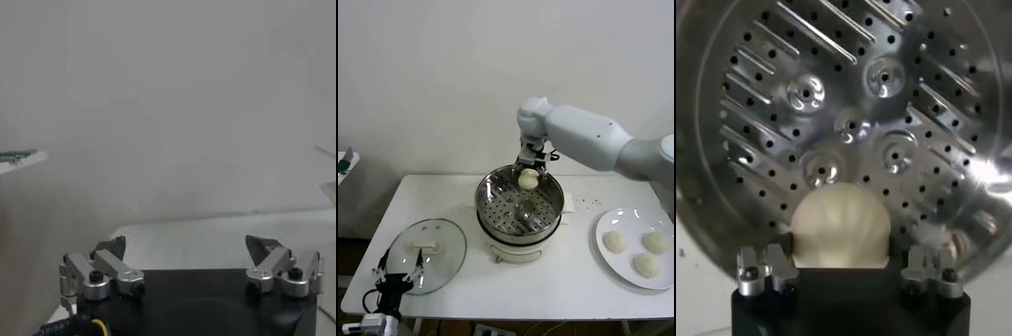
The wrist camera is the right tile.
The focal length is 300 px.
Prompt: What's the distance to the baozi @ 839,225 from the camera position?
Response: 22.1 centimeters

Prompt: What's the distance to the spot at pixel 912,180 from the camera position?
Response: 29.6 centimeters

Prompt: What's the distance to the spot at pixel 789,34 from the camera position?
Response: 25.3 centimeters

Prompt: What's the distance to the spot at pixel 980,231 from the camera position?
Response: 25.9 centimeters

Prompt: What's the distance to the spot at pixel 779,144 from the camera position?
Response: 27.6 centimeters

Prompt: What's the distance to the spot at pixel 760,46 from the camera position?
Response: 25.3 centimeters

